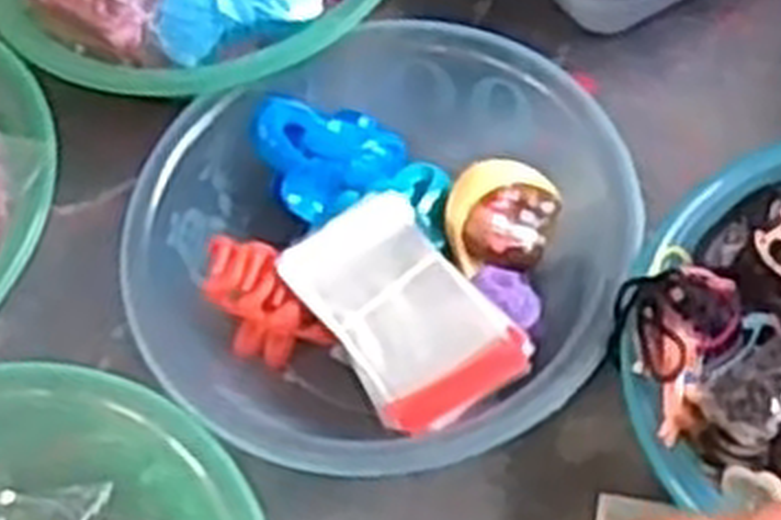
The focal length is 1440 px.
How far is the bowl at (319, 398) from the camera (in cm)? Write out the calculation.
Endpoints: (118, 245), (643, 242)
Real span ≈ 25.4 cm
Span in the image = √((643 − 118)² + (245 − 242)²) = 525 px
Distance = focal length × real span ÷ span in the image = 1440 × 25.4 ÷ 525 = 69.7 cm
